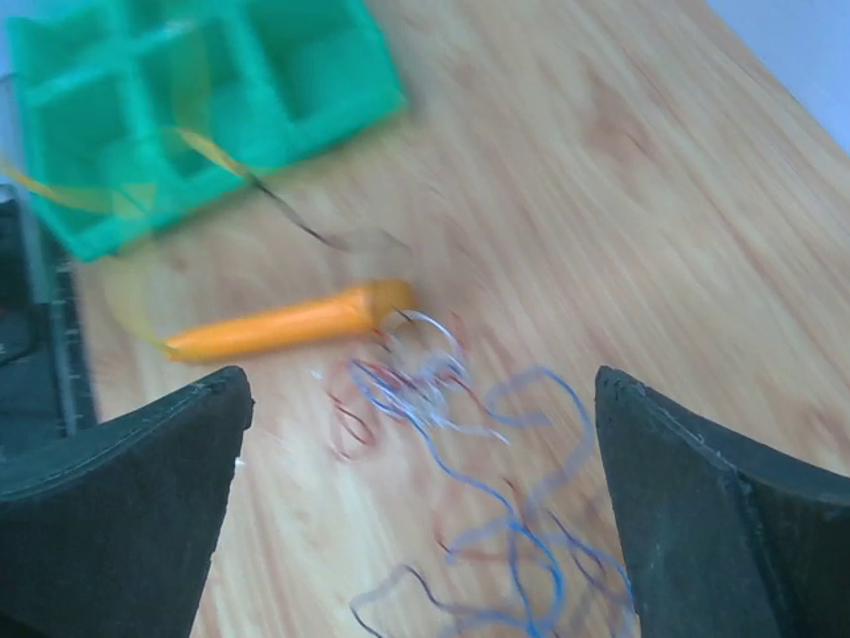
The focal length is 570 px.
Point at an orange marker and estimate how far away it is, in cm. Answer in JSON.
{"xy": [344, 315], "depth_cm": 47.7}
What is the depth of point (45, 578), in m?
0.07
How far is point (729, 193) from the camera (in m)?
0.49
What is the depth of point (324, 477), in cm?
47.3
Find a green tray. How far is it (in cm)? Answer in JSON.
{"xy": [267, 73], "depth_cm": 53.8}
